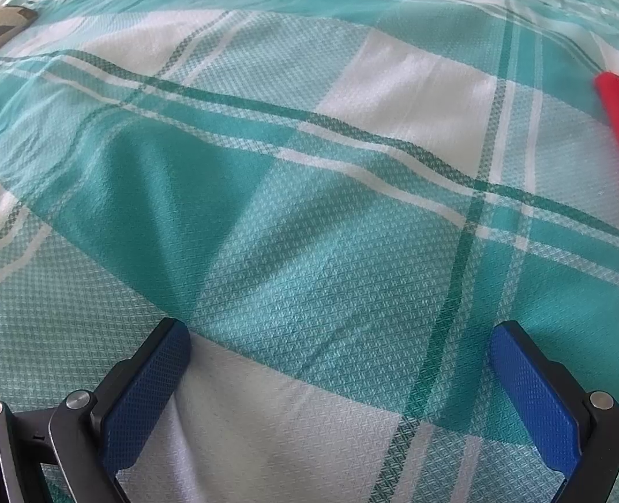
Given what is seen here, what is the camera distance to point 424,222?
11.5 cm

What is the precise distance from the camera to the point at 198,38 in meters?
0.174

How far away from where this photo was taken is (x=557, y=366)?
69 mm

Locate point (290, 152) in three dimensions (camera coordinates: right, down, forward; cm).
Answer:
(-0.8, -3.7, 13.2)

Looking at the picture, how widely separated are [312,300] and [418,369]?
35mm

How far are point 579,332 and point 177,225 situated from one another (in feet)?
0.445

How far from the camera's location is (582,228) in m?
0.113

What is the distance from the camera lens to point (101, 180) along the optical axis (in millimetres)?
120

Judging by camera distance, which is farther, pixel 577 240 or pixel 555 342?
pixel 577 240

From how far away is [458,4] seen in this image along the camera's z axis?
0.184 m

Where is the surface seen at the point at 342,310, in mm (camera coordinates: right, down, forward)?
(9, 16, 97)

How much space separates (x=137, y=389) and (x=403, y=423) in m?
0.065

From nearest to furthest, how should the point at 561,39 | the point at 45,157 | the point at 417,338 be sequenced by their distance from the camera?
the point at 417,338 → the point at 45,157 → the point at 561,39

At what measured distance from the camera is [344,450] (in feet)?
0.248

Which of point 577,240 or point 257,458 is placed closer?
point 257,458

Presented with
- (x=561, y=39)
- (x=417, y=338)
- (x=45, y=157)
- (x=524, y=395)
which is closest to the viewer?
(x=524, y=395)

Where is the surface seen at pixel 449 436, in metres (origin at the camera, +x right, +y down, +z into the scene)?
(0.034, 0.048, 0.077)

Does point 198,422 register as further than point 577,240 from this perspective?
No

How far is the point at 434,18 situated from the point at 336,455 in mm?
227

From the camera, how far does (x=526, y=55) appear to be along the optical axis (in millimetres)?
162

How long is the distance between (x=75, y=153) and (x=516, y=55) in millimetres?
241

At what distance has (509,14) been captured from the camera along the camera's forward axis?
0.183 metres
